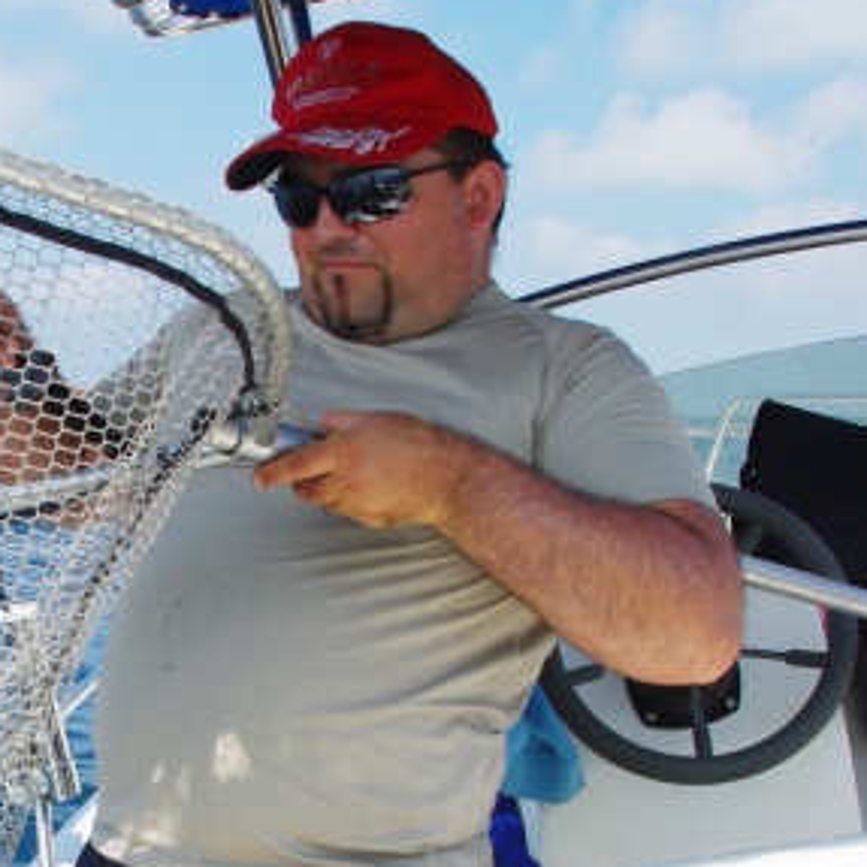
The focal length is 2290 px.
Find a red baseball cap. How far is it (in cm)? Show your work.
Pixel: (367, 101)
Endpoints: (228, 167), (472, 77)
Size in pixels = sqrt((472 - 228)^2 + (167 - 77)^2) = 260 px
Real size ≈ 24.5 cm
Distance from the camera = focal length * real size / size in pixels = 2290 * 24.5 / 260 = 215.8 cm
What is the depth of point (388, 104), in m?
2.127
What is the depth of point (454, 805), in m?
2.037
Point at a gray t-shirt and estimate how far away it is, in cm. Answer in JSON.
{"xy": [360, 629], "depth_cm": 200.9}
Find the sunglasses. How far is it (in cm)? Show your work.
Pixel: (351, 194)
Endpoints: (276, 206), (466, 167)
Size in pixels = sqrt((466 - 276)^2 + (206 - 167)^2) = 194 px
Real size ≈ 18.1 cm
Distance from the camera = focal length * real size / size in pixels = 2290 * 18.1 / 194 = 213.7 cm
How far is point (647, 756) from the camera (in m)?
2.529
